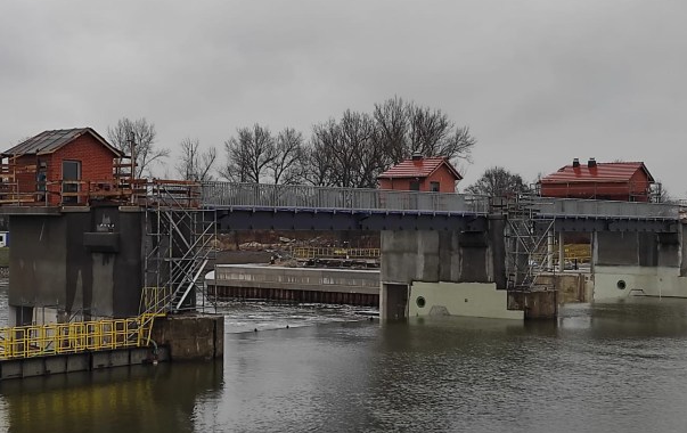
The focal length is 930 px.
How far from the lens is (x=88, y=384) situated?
104 feet

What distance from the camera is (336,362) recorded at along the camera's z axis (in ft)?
127

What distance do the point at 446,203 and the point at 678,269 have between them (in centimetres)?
2928

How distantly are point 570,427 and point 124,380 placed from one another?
15342 mm

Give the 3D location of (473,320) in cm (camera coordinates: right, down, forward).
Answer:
(741, 595, 5368)

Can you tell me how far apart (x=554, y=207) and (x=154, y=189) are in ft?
105

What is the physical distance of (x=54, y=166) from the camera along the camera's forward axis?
126 feet

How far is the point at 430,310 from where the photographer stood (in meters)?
56.8

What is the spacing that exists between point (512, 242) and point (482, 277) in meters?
2.81

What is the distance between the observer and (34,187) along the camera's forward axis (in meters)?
39.4

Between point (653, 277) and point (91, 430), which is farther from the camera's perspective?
point (653, 277)

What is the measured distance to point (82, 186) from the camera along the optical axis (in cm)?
3886

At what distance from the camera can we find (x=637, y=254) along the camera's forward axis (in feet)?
249

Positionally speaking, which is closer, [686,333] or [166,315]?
[166,315]

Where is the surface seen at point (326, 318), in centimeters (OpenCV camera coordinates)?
(-109, 650, 5969)

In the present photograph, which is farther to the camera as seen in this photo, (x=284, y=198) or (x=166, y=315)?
(x=284, y=198)

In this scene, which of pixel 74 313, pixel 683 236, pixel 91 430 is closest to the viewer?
pixel 91 430

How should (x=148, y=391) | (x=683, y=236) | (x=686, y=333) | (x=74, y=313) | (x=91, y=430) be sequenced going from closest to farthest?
(x=91, y=430)
(x=148, y=391)
(x=74, y=313)
(x=686, y=333)
(x=683, y=236)

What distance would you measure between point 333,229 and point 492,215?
12.5 m

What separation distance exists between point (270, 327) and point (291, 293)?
22.5 meters

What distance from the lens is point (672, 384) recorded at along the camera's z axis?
34460 mm

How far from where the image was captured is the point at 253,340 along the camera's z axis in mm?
46288

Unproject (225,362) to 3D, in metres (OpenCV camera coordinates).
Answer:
(-4.79, 5.91, 37.71)
